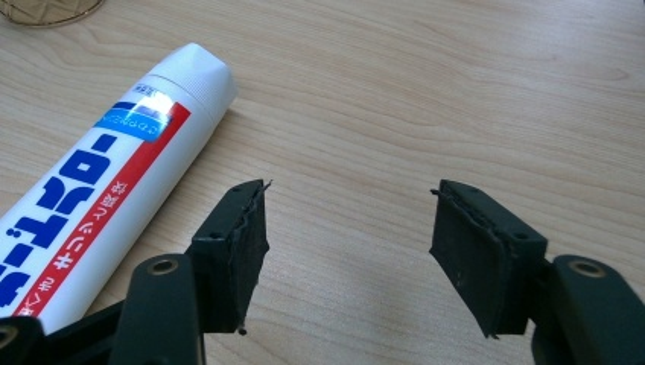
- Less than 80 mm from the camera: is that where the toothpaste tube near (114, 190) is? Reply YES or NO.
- NO
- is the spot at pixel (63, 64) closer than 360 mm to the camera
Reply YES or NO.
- YES
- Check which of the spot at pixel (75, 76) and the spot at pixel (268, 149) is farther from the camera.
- The spot at pixel (75, 76)
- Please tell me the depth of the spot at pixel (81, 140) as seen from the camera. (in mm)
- 134 mm
